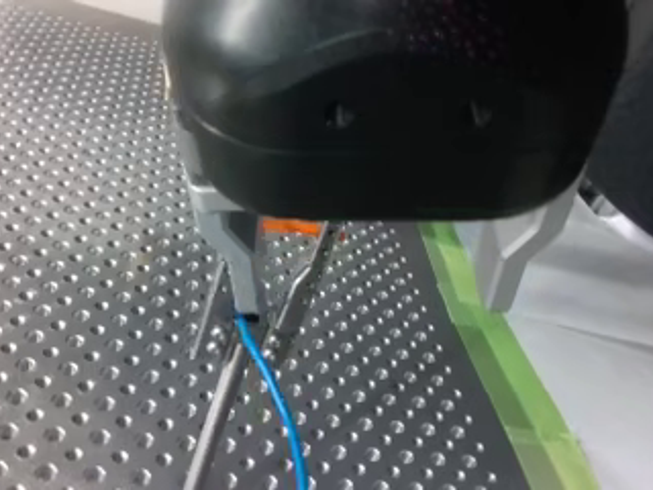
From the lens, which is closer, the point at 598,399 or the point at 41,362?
the point at 41,362

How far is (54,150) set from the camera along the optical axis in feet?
1.55

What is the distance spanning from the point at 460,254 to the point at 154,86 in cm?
34.0

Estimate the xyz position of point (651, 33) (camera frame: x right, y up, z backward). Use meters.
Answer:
(0.420, 0.272, -0.811)

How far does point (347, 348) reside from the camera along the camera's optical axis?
400 mm

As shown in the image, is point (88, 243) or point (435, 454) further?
point (88, 243)

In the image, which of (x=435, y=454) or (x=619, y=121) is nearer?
(x=435, y=454)

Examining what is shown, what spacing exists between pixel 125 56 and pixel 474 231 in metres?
0.40

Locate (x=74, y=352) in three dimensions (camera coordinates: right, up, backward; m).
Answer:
(-0.132, -0.056, -0.325)

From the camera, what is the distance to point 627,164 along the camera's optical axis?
0.80 m

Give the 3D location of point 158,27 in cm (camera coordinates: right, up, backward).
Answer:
(-20.3, 26.1, -75.8)

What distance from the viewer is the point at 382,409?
0.36 meters

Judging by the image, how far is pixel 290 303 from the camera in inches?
7.81

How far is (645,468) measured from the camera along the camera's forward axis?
39.7cm

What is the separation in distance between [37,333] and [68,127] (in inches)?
9.21

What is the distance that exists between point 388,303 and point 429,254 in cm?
9.3

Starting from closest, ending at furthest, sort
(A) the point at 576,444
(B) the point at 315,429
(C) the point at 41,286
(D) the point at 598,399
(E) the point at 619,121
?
1. (B) the point at 315,429
2. (C) the point at 41,286
3. (A) the point at 576,444
4. (D) the point at 598,399
5. (E) the point at 619,121

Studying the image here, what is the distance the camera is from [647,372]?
49.4 cm

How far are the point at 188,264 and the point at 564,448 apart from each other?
10.56 inches

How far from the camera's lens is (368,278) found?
1.529 feet

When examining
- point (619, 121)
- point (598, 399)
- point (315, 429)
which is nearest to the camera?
point (315, 429)

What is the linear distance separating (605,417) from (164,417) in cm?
29.8

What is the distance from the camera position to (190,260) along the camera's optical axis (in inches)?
16.44
